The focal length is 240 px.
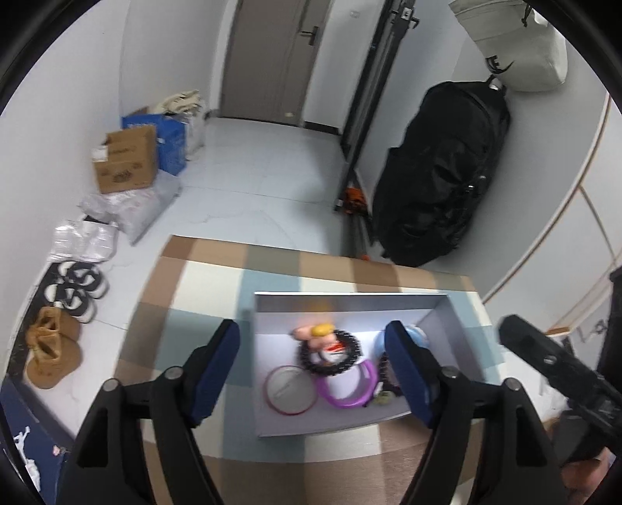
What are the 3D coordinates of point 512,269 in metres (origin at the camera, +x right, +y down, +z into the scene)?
(0.382, 0.009, 0.333)

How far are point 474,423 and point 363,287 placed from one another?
21.5cm

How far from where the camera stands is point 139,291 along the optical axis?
627 mm

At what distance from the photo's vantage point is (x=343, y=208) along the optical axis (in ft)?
3.665

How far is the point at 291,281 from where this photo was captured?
260 millimetres

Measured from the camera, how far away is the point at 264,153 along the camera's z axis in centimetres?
149.1

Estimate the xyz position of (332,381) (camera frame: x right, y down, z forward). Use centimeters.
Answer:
(1.9, 9.9, 18.5)

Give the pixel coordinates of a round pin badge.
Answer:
[289, 390]

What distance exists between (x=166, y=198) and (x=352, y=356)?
3.329 ft

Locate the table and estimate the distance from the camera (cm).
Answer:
(186, 295), 21.4 cm

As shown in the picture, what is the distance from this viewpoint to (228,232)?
898 millimetres

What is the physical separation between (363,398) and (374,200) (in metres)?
0.544

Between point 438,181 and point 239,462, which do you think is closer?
point 239,462

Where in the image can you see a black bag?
(439, 175)

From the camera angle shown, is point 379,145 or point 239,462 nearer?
point 239,462

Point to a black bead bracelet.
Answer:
(331,354)

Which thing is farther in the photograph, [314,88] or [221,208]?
[314,88]

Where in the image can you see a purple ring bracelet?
(346,387)

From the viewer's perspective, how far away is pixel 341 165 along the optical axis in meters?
1.612

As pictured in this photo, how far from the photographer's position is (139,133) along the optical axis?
67.2 centimetres

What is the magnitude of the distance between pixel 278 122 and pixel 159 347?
2.431 meters

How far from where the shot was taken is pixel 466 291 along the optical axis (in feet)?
1.026

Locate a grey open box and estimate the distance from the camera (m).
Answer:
[350, 300], 0.186 m
